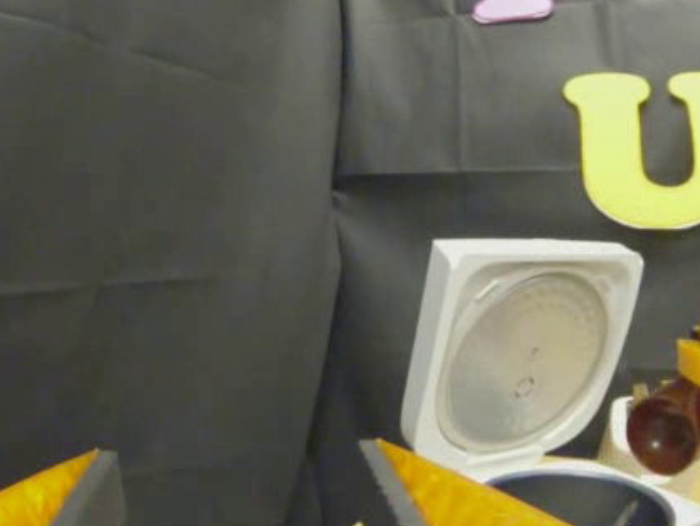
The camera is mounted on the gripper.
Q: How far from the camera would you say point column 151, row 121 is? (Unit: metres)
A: Its depth is about 0.811m.
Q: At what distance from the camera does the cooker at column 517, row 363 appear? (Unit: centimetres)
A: Roughly 54.9cm.
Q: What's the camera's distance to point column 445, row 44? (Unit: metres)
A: Close to 1.178m.
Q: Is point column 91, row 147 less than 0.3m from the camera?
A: No
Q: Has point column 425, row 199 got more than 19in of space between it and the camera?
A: Yes
